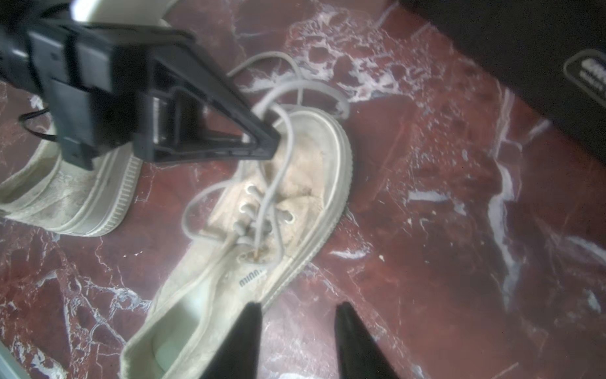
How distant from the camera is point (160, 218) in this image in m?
0.249

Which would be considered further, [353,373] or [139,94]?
[139,94]

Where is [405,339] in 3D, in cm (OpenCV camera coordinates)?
(8.7, 11.9, 19.2)

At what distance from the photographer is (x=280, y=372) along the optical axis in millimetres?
203

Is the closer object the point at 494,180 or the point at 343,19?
the point at 494,180

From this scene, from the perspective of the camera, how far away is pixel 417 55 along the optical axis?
23.1 cm

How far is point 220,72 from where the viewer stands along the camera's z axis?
140 mm

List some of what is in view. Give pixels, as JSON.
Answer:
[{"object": "beige lace-up shoe", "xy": [253, 275]}, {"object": "lace", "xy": [276, 176]}]

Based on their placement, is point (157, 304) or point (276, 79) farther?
point (276, 79)

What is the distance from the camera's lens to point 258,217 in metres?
0.167

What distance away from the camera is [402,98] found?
0.226 meters

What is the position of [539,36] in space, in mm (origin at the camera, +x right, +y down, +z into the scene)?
(169, -102, 162)

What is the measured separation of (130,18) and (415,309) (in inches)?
10.83

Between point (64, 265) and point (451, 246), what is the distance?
424mm

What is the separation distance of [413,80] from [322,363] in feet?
0.877

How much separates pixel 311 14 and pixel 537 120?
0.249m

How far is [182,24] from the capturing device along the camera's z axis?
0.291 m

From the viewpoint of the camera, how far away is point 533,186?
0.196 meters
